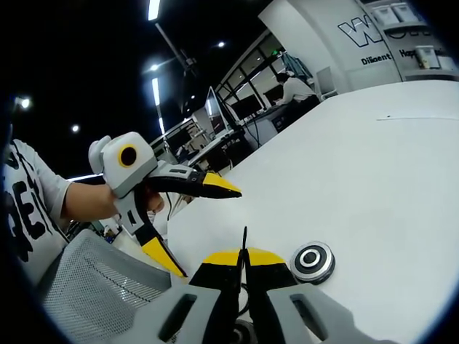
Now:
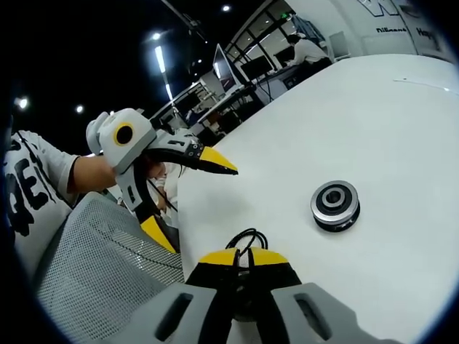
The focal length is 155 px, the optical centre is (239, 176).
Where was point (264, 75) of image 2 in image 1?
[254, 114]
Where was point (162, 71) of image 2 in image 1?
[156, 104]
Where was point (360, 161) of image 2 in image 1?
[340, 217]
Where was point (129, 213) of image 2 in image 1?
[120, 253]
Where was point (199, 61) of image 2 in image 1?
[192, 97]
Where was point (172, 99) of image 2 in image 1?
[164, 133]
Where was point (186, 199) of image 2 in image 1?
[175, 244]
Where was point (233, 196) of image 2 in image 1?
[220, 248]
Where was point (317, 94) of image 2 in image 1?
[303, 140]
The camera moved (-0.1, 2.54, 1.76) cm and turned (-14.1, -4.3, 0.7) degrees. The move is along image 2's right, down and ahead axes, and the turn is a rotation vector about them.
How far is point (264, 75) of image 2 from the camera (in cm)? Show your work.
Same point in image 1: (254, 114)
Lens distortion: too large to triangulate
Depth by eye ~ 212.7 cm
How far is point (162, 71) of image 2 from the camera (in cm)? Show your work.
Same point in image 1: (156, 104)
Lens distortion: too large to triangulate
Depth by eye ~ 263.8 cm
